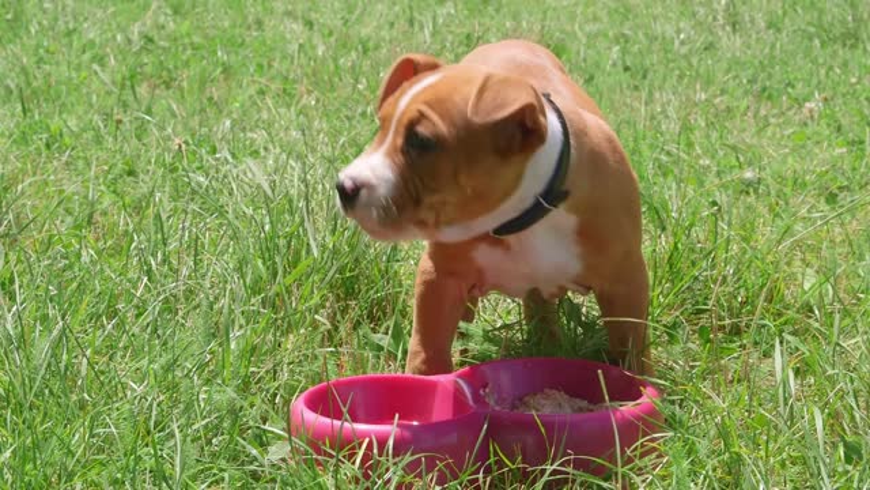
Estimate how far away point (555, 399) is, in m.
2.990
